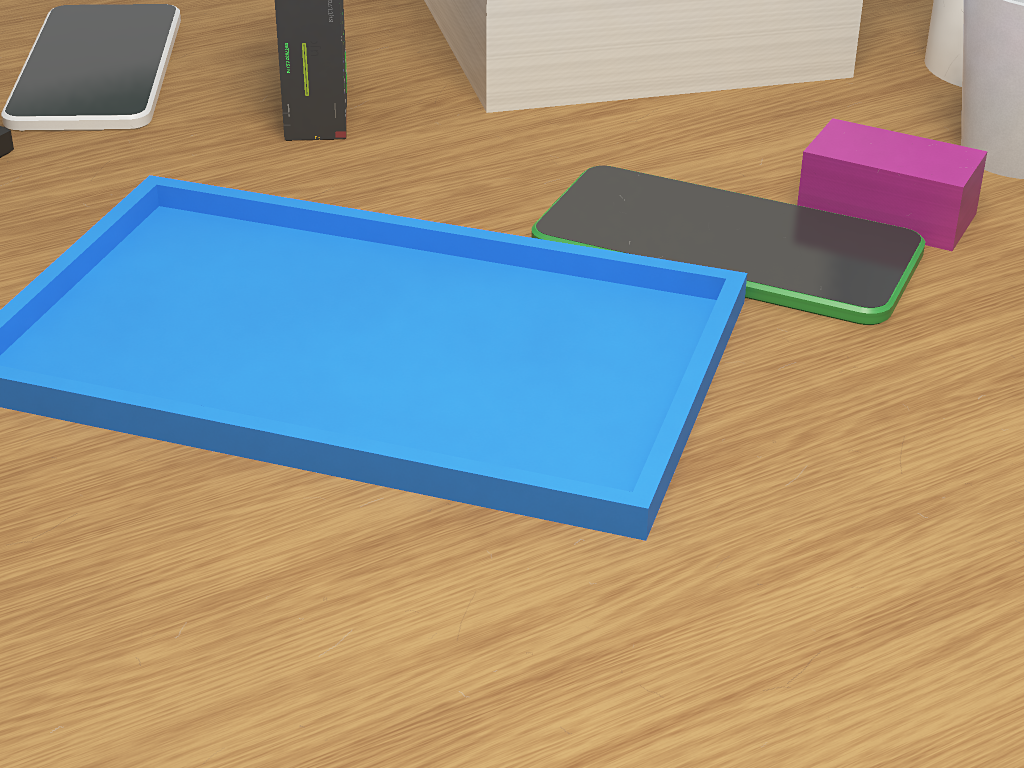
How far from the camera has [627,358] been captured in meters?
0.68

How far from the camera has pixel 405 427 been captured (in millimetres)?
635

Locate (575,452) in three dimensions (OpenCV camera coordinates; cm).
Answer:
(2.3, 2.5, 62.3)

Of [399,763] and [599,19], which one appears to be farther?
[599,19]

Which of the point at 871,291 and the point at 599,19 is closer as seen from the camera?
the point at 871,291

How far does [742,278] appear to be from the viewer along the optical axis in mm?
707

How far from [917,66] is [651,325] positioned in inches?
12.48

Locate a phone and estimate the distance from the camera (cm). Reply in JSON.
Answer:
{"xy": [742, 240], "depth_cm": 74.5}

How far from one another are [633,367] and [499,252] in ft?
0.32

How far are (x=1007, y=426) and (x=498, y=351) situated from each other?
0.644ft

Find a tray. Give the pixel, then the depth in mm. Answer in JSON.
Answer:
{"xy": [377, 350], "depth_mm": 679}

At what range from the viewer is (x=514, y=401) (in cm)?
65.0

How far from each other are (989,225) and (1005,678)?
30.1cm

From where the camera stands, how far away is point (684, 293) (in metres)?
0.72

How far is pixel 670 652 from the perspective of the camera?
0.54 meters

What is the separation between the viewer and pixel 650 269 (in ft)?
2.35

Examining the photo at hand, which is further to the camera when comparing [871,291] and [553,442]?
[871,291]

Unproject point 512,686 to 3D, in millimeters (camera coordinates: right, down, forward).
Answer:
(0, 93, 526)

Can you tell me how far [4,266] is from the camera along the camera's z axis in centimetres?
73.7
